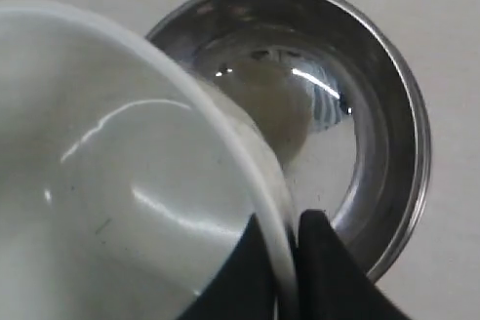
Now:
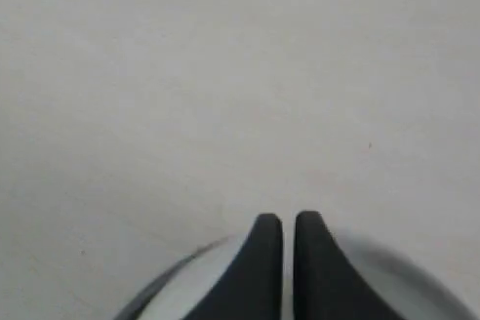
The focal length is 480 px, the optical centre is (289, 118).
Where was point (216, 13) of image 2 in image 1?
out of view
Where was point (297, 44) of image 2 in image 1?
out of view
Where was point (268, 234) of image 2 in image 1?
on the gripper
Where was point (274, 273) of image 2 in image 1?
on the gripper
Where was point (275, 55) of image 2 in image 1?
out of view
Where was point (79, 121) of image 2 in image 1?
out of view
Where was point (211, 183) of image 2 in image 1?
out of view
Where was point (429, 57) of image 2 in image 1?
out of view
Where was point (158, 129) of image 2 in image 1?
out of view
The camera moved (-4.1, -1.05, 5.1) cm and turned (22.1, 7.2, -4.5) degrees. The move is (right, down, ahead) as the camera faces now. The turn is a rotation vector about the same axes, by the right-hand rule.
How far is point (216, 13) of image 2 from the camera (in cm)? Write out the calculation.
Same point in image 1: out of view, so can't triangulate
Depth ≈ 32.0 cm
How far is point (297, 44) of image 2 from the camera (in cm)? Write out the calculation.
Same point in image 1: out of view, so can't triangulate
Depth ≈ 29.2 cm
